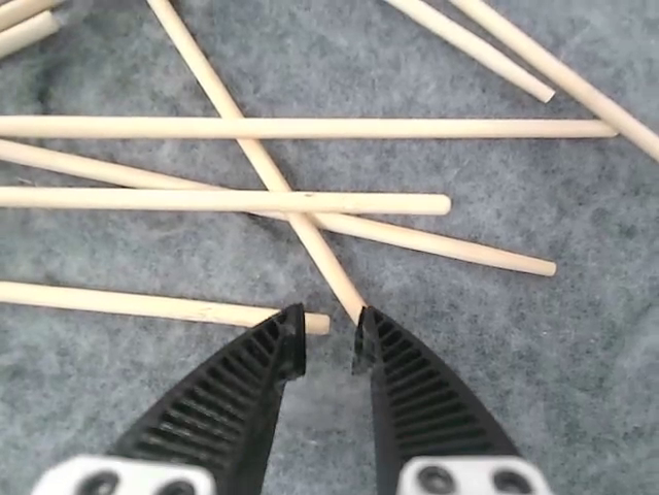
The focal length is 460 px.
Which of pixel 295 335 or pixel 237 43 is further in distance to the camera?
pixel 237 43

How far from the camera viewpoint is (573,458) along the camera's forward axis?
137 millimetres

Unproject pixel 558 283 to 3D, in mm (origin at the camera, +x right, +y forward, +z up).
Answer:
(68, 145, -11)

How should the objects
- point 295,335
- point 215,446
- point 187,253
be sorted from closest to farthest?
point 215,446 < point 295,335 < point 187,253

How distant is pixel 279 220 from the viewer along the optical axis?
139mm

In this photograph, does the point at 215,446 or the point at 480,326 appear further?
the point at 480,326

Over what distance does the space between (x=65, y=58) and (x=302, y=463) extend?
14.0 cm

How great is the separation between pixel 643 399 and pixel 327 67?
0.140m

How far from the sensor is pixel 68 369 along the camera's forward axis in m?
0.131

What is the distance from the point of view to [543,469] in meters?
0.136

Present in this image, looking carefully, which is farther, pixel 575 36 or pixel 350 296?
pixel 575 36

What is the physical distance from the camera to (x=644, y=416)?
0.458 feet

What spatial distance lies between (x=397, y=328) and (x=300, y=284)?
37 millimetres

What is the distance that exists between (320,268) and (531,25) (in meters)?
0.108

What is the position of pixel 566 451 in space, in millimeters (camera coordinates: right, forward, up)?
(67, 137, -60)

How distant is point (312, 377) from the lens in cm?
13.5

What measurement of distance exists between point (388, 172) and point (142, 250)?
77 millimetres

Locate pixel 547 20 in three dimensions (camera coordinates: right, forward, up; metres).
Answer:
(0.069, 0.155, 0.076)

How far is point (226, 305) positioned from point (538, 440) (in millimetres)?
99

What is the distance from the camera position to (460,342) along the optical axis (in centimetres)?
14.0

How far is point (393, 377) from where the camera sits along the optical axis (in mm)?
100

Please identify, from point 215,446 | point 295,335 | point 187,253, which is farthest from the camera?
point 187,253

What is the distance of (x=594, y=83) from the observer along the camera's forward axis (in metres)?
0.154
